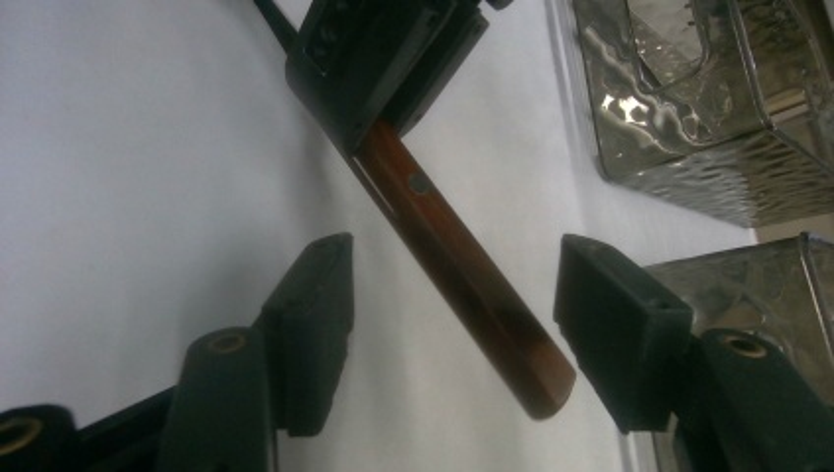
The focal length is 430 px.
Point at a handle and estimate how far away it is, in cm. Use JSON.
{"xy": [526, 356], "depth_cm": 8.1}
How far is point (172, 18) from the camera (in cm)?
11.3
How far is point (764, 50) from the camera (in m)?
0.371
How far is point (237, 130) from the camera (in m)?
0.117
